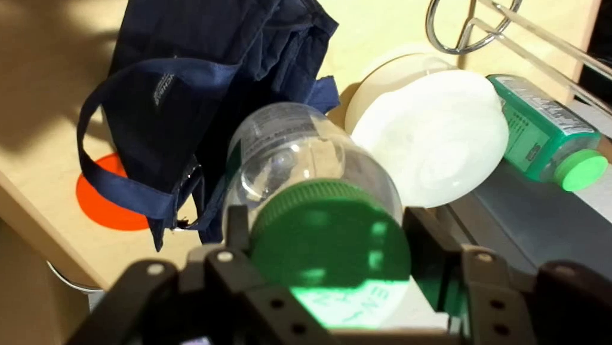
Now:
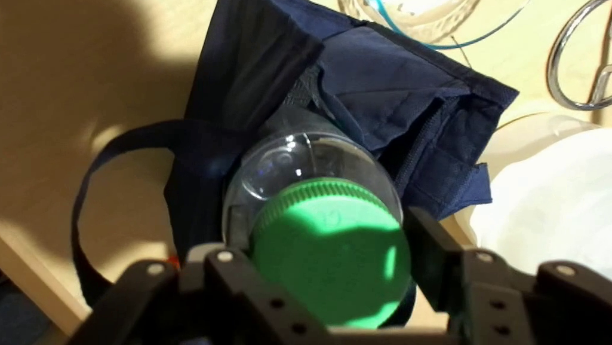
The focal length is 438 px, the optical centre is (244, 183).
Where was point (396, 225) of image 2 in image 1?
moved
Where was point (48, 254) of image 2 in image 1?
out of view
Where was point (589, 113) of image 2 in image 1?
[456, 58]
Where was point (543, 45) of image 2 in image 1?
out of view
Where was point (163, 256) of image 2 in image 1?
[98, 153]
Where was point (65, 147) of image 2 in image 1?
[7, 48]
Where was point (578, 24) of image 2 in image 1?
out of view
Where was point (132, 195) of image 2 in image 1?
[70, 97]
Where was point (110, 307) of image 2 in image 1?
on the gripper
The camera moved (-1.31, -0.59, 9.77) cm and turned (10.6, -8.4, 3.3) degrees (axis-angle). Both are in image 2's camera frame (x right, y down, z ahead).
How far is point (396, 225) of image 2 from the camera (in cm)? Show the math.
In image 1: it moved, so can't triangulate
Depth by eye ~ 14.8 cm
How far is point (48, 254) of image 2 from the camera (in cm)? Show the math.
In image 1: out of view, so can't triangulate
Depth by eye ~ 51.8 cm
